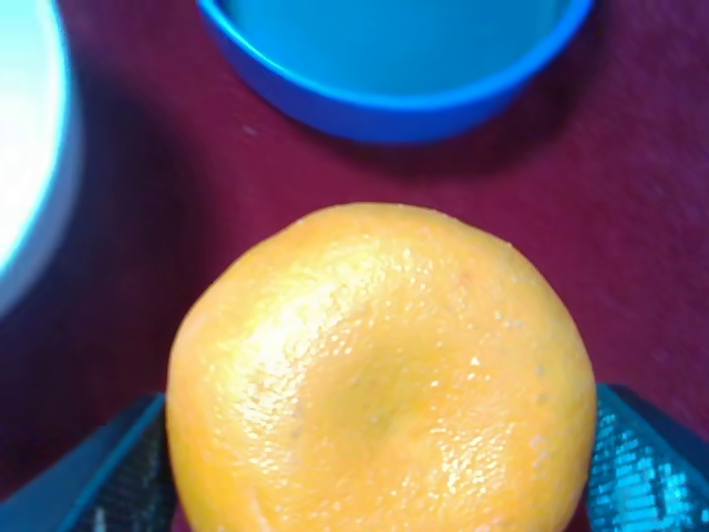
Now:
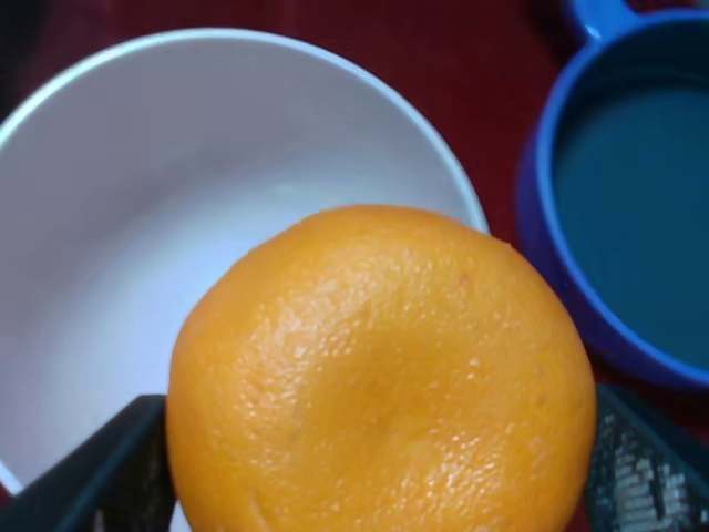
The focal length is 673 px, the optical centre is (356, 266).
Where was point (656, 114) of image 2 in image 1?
out of view
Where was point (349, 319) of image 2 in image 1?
moved
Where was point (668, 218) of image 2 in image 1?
out of view
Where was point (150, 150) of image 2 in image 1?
out of view
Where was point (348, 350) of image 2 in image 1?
moved
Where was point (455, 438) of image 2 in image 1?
moved
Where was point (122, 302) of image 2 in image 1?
out of view
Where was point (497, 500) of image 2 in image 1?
moved
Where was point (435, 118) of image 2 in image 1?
out of view
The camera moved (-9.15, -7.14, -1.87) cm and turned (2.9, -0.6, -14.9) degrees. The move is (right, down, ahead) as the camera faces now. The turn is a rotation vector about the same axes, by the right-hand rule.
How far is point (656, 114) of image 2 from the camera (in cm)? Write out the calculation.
In image 1: out of view, so can't triangulate
Depth by eye: about 29.0 cm
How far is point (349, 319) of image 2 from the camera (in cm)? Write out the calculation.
In image 1: it moved, so can't triangulate
Depth by eye: about 9.2 cm
